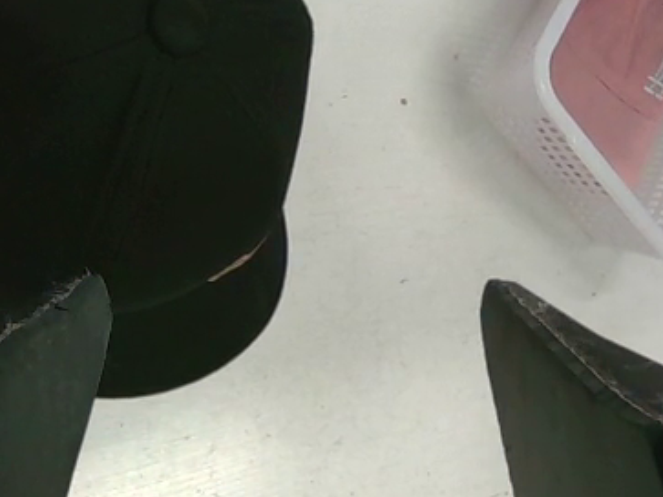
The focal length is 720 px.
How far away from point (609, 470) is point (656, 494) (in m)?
0.013

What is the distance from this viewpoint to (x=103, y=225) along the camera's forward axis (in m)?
0.196

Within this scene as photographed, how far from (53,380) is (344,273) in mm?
413

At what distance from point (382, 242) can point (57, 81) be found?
1.272ft

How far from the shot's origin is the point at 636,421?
80mm

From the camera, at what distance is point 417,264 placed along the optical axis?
1.858 feet

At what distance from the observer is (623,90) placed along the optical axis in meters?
0.622

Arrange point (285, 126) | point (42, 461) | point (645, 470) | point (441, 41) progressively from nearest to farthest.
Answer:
point (645, 470) < point (42, 461) < point (285, 126) < point (441, 41)

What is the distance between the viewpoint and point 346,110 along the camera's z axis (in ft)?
1.767

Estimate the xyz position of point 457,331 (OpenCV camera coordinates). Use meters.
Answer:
(0.102, 0.067, 0.585)

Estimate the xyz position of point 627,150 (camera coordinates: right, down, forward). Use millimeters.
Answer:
(267, -88, 646)

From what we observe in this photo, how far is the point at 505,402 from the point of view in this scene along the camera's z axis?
0.135 m

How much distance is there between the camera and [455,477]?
573 mm

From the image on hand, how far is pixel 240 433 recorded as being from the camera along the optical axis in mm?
477

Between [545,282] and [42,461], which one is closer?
[42,461]

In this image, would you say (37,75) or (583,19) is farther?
(583,19)

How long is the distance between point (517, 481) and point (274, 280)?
25.6 cm

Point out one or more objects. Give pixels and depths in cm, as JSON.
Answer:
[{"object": "pink hat", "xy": [638, 44], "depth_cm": 61.2}, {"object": "black hat", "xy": [4, 63], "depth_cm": 17.6}]
